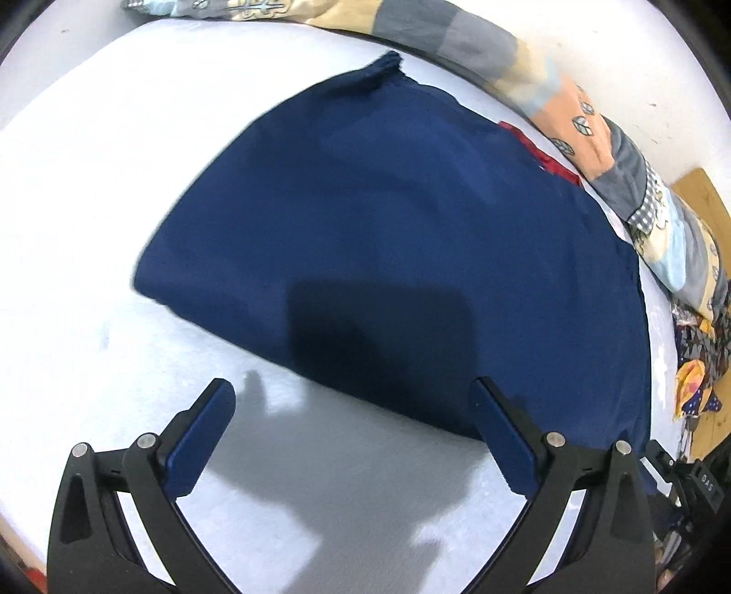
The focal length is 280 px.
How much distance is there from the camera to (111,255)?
0.404ft

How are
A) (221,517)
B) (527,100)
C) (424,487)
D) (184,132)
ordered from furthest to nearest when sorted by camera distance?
(527,100) > (184,132) > (424,487) > (221,517)

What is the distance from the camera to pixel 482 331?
0.153 meters

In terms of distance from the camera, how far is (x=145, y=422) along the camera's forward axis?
10.2 centimetres

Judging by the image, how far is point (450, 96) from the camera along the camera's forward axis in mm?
259

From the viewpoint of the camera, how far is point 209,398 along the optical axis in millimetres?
84

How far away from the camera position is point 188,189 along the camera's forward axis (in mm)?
129

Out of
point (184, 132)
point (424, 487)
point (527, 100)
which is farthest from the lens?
point (527, 100)

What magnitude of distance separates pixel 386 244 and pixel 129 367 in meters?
0.156

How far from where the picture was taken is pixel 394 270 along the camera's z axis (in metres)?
0.150

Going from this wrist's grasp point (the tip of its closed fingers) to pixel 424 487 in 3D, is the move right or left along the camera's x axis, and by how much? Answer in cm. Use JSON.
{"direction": "right", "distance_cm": 4.0}

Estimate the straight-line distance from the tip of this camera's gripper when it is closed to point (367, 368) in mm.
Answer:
9

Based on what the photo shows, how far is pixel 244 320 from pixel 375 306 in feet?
0.209

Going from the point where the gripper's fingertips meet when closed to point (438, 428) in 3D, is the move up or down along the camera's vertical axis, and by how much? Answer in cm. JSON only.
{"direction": "down", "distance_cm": 3.4}

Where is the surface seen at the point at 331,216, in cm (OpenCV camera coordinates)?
(-1.1, -4.8, 15.2)

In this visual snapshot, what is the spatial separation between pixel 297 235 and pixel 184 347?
8.2 centimetres

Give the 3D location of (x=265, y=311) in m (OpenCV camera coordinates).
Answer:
(-0.040, 0.004, 0.126)

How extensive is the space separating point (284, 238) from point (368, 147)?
0.317 ft

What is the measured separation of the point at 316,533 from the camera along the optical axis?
105 millimetres

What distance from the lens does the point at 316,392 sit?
130mm

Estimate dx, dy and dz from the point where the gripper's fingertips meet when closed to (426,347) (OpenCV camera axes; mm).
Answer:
(39, -12, 11)

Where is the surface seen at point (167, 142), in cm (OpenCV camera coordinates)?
(-14.2, -12.4, 15.7)

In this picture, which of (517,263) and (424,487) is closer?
(424,487)

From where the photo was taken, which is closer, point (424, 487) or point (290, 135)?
point (424, 487)

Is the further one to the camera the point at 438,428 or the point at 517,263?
the point at 517,263

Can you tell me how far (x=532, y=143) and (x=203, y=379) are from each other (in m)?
0.430

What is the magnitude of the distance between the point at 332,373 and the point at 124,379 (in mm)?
110
